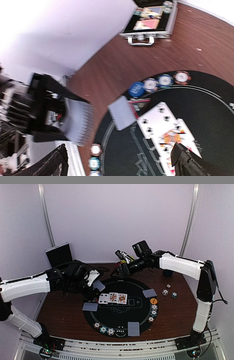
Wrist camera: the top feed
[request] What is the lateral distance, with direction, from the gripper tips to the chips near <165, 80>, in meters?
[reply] 0.123 meters right.
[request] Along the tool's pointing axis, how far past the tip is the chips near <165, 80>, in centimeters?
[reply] Around 23.6 centimeters.
